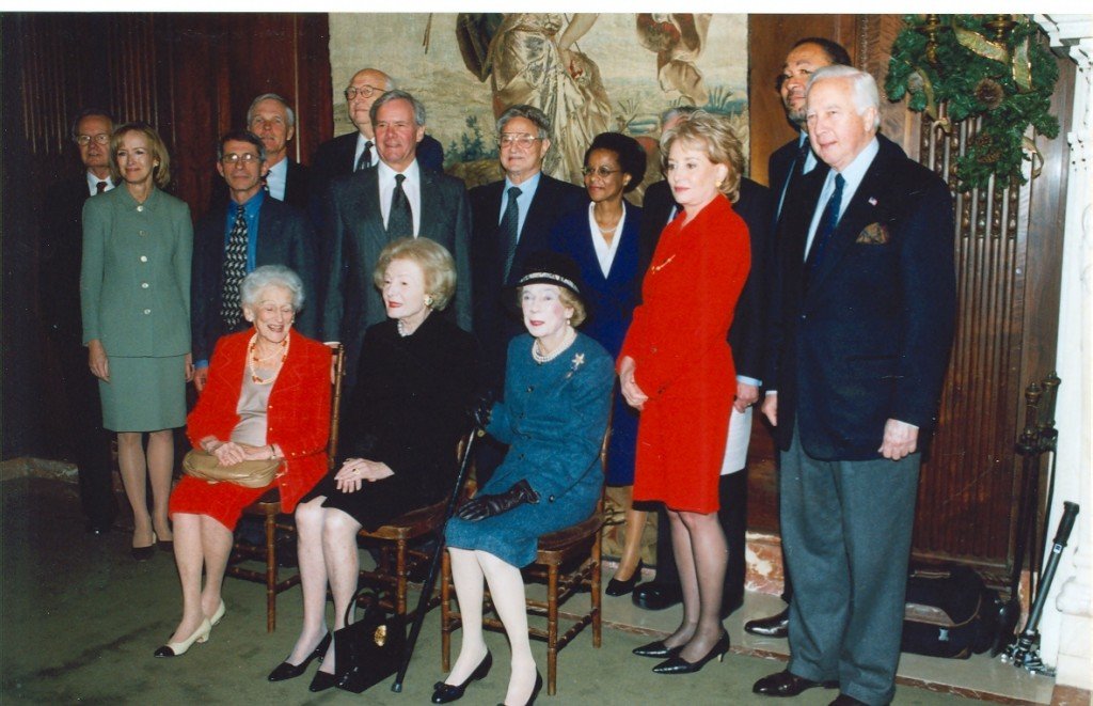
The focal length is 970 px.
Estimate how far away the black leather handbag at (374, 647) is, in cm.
351.4
